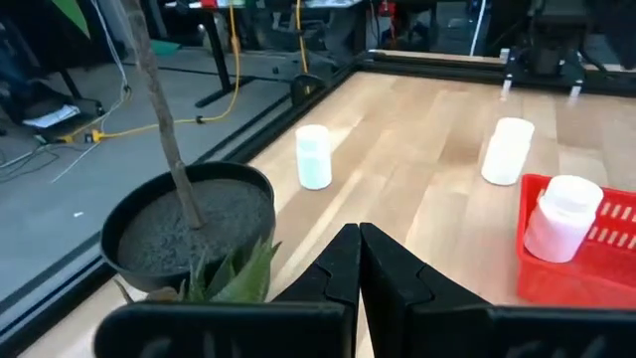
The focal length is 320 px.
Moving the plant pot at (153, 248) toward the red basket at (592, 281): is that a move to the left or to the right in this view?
Right.
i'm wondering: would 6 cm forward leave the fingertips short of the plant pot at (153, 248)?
Yes.
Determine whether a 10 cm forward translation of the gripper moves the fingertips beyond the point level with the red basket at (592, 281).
Yes.
